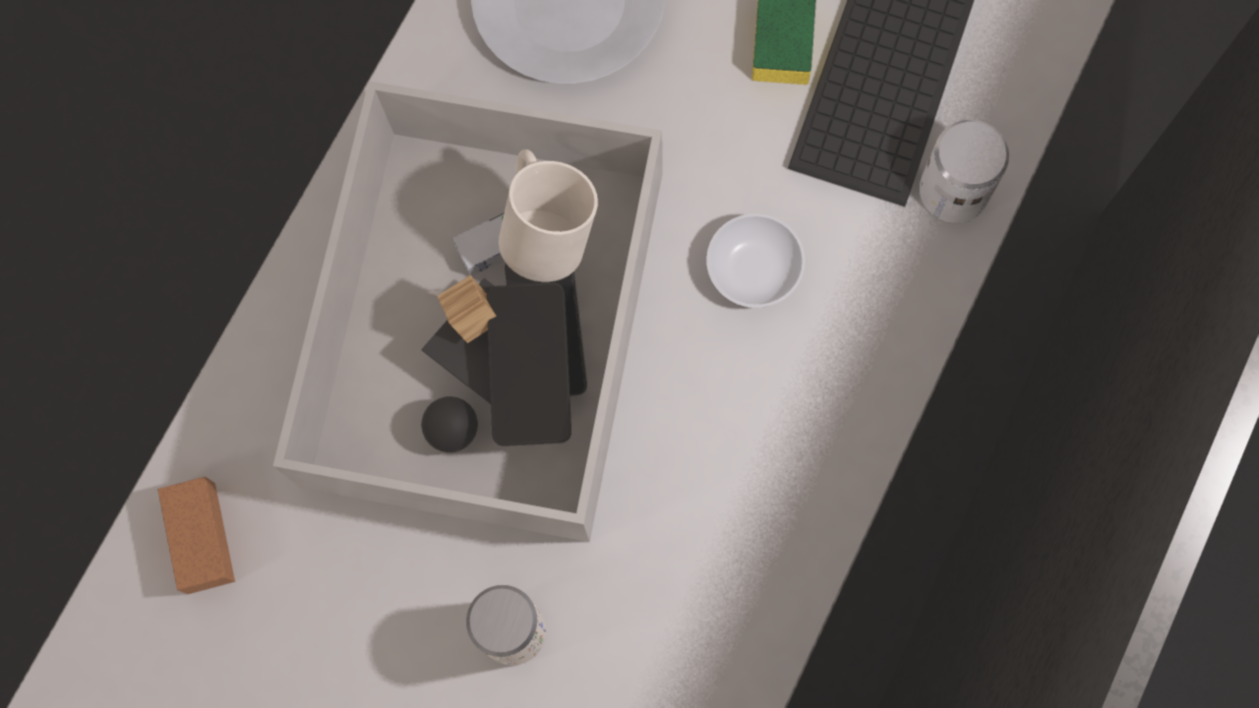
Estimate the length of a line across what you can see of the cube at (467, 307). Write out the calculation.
Actual size: about 5.4 cm
Edge pixels: (453, 285), (483, 332)
Size in the image = sqrt((483 - 453)^2 + (332 - 285)^2) = 56 px
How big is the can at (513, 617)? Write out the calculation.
Actual size: about 6.4 cm
Edge pixels: (481, 650), (531, 600)
Size in the image = sqrt((531 - 481)^2 + (650 - 600)^2) = 71 px
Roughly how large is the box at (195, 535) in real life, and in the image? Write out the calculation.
Actual size: about 10.8 cm
Edge pixels: (185, 482), (206, 588)
Size in the image = sqrt((206 - 185)^2 + (588 - 482)^2) = 108 px
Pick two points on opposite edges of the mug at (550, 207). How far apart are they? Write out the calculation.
Actual size: about 11.9 cm
Edge pixels: (533, 280), (561, 163)
Size in the image = sqrt((561 - 533)^2 + (280 - 163)^2) = 120 px
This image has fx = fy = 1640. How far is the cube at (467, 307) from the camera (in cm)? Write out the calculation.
Distance from the camera = focal length * actual size / size in the image = 1640 * 5.4 / 56 = 158.1 cm
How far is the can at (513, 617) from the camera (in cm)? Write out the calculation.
Distance from the camera = focal length * actual size / size in the image = 1640 * 6.4 / 71 = 147.8 cm
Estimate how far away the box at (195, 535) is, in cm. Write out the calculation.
Distance from the camera = focal length * actual size / size in the image = 1640 * 10.8 / 108 = 164.0 cm
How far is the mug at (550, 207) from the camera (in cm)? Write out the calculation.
Distance from the camera = focal length * actual size / size in the image = 1640 * 11.9 / 120 = 162.6 cm
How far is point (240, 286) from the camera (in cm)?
259.8
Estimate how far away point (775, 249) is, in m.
1.710
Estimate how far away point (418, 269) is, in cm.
171.7
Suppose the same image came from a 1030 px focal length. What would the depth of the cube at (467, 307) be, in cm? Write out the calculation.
Distance from the camera = focal length * actual size / size in the image = 1030 * 5.4 / 56 = 99.3 cm
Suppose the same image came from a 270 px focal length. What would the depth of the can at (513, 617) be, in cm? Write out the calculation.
Distance from the camera = focal length * actual size / size in the image = 270 * 6.4 / 71 = 24.3 cm
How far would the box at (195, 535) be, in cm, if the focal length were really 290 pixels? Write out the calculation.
Distance from the camera = focal length * actual size / size in the image = 290 * 10.8 / 108 = 29.0 cm
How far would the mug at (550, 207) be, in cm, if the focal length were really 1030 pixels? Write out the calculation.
Distance from the camera = focal length * actual size / size in the image = 1030 * 11.9 / 120 = 102.1 cm
